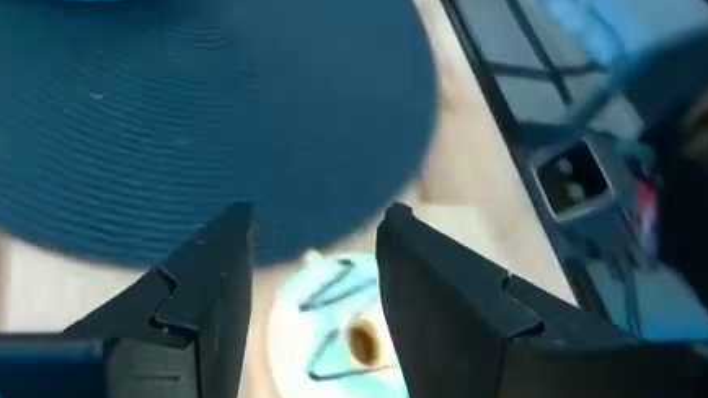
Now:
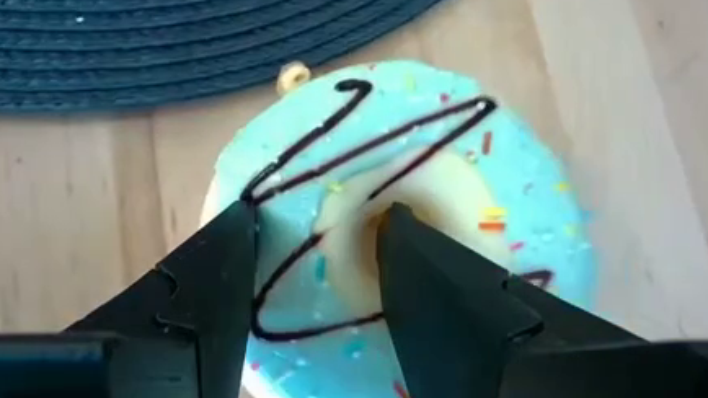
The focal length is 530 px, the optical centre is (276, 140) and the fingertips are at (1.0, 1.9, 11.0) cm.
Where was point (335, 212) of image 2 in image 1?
[342, 322]
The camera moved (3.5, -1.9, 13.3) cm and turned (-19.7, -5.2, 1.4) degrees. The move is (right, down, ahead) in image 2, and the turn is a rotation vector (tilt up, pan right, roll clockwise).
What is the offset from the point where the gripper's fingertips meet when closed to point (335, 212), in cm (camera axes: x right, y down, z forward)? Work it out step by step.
Same point in image 1: (342, 322)
Lens distortion: small
With the camera's turn undone = (342, 322) rotated by (19.7, 5.2, -1.4) degrees = (389, 132)
Disparity in y = 132 − 212 = -80 px
Pixels from centre = 132 − 140 = -8 px
Depth = (focal length × move down − pixels from centre × move ahead) ÷ disparity = (530 × (-1.9) − (-8) × 13.3) ÷ (-80) = (-1007 − (-106.4)) ÷ (-80) = -900.6 ÷ (-80) = 11.3 cm
Right of the camera = (x − centre x) × depth ÷ focal length = (335 − 276) × 11.3 ÷ 530 = 1.3 cm
Down from the camera = (y − centre y) × depth ÷ focal length = (212 − 140) × 11.3 ÷ 530 = 1.5 cm
Offset = (right, down, depth) − fingertips = (1.3, 1.5, 11.3) − (1.0, 1.9, 11.0) = (0.3, -0.4, 0.3) cm
Would closing now pinch that exact spot? yes
